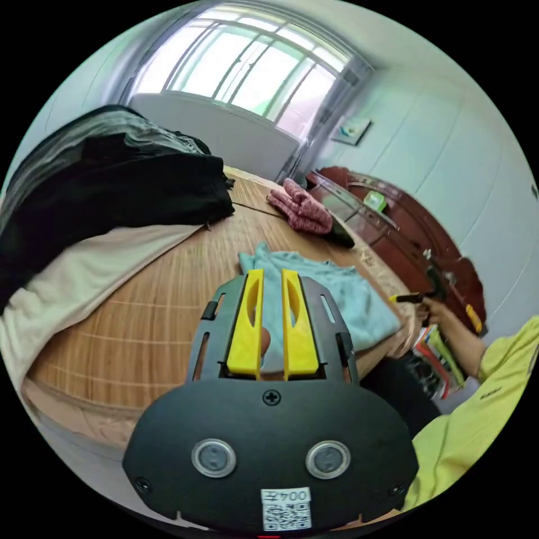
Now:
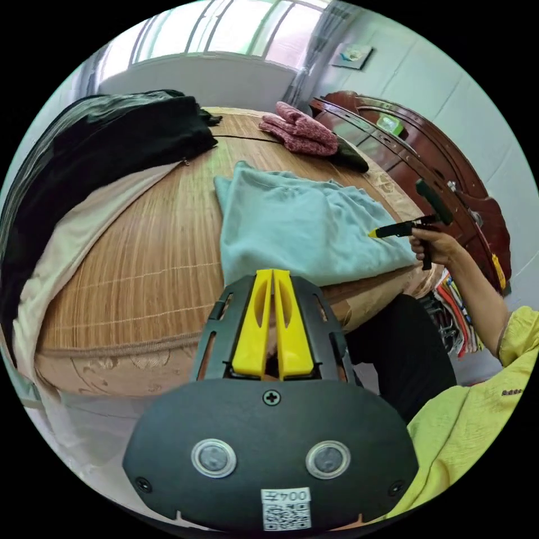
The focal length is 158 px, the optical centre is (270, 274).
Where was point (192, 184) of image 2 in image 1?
[216, 253]
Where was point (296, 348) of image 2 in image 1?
moved
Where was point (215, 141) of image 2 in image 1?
[233, 209]
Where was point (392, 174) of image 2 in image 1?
[374, 249]
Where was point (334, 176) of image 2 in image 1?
[328, 255]
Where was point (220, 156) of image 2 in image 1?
[237, 227]
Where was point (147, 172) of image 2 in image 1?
[173, 228]
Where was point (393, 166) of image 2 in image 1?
[376, 241]
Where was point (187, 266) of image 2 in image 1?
hidden
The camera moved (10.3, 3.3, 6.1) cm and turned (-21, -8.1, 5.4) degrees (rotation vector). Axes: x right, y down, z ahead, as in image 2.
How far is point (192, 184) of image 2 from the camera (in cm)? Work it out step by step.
Same point in image 1: (216, 253)
Lens distortion: too large to triangulate
Depth by eye ≈ 35.9 cm
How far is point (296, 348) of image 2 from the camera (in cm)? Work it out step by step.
Same point in image 1: it moved, so can't triangulate
Depth by eye ≈ 7.0 cm
